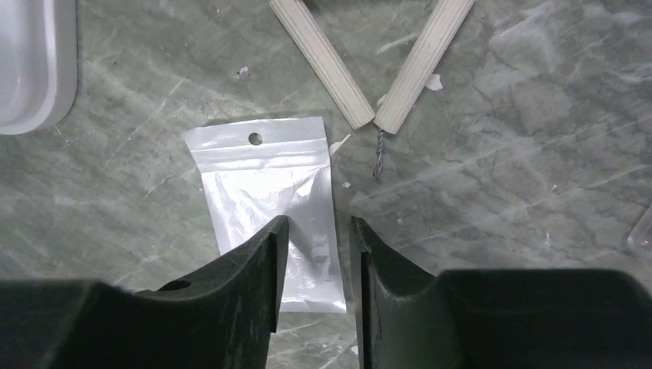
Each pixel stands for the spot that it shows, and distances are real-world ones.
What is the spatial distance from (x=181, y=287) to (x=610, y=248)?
0.549 feet

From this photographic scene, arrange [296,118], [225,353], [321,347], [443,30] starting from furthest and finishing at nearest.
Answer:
[321,347]
[296,118]
[443,30]
[225,353]

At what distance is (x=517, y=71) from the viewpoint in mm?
121

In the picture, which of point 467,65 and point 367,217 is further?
point 367,217

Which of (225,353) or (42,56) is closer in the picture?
(225,353)

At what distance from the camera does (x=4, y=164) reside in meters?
0.164

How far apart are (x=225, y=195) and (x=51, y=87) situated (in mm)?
83

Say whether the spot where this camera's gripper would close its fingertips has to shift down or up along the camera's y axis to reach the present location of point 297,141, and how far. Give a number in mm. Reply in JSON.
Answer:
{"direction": "up", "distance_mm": 36}

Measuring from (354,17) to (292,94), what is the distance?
0.037 meters

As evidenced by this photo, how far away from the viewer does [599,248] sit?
0.142m

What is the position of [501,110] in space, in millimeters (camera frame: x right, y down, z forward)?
(65, -28, 127)

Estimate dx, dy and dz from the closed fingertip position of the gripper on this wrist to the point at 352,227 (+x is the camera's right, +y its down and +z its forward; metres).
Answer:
(0.014, -0.001, -0.015)

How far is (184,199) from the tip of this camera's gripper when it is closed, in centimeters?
6.6

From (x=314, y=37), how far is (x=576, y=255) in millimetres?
143

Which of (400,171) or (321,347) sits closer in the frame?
(400,171)

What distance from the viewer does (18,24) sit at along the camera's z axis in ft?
0.417

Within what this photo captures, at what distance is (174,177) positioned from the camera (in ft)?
0.508

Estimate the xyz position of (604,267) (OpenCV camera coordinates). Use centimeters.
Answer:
(12.0, 3.7, 14.5)

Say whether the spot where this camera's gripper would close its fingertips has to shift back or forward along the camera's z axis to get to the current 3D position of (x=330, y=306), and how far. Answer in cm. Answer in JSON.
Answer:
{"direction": "forward", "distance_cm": 2.1}

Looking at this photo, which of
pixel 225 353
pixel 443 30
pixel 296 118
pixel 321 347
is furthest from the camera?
pixel 321 347

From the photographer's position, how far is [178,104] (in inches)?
5.57

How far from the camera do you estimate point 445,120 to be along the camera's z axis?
131 mm

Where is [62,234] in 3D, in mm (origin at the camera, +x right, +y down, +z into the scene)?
(-144, 27, 176)

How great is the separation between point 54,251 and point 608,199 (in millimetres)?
271

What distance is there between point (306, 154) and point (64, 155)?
0.119 m

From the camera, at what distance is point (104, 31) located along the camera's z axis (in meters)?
0.134

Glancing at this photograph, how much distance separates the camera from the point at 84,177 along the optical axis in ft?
0.529
